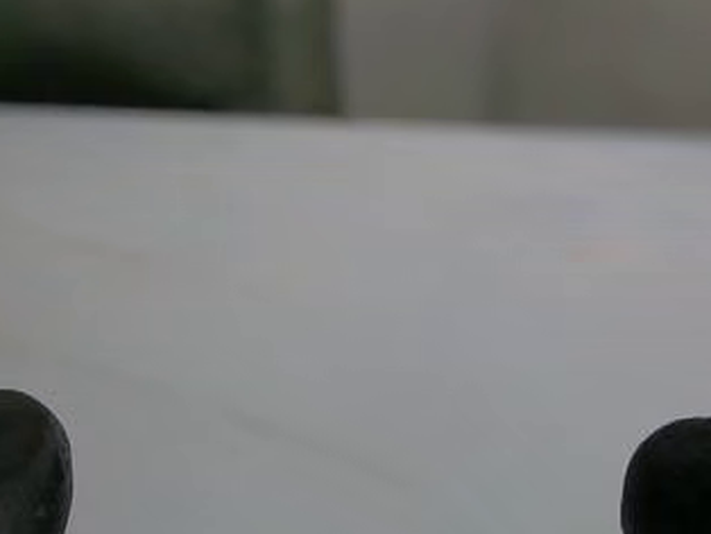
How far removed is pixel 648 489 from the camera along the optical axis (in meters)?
0.098

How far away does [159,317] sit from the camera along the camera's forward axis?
0.414 metres

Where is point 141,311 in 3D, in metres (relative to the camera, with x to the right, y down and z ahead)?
(-0.097, 0.020, 0.418)

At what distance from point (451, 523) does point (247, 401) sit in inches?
3.91

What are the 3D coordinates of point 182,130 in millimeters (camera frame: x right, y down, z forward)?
(-152, -120, 821)

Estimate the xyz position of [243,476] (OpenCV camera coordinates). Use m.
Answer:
(-0.036, 0.068, 0.294)

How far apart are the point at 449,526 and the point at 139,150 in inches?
22.92

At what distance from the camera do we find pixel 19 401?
0.094 metres

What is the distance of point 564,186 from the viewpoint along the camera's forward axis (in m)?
0.766

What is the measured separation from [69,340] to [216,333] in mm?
63

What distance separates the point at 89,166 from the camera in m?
0.742

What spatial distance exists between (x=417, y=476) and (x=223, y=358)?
0.358ft

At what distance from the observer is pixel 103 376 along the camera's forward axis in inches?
13.82

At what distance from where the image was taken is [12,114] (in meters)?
0.795

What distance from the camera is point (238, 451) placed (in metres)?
0.308

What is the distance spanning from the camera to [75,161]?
75.1cm
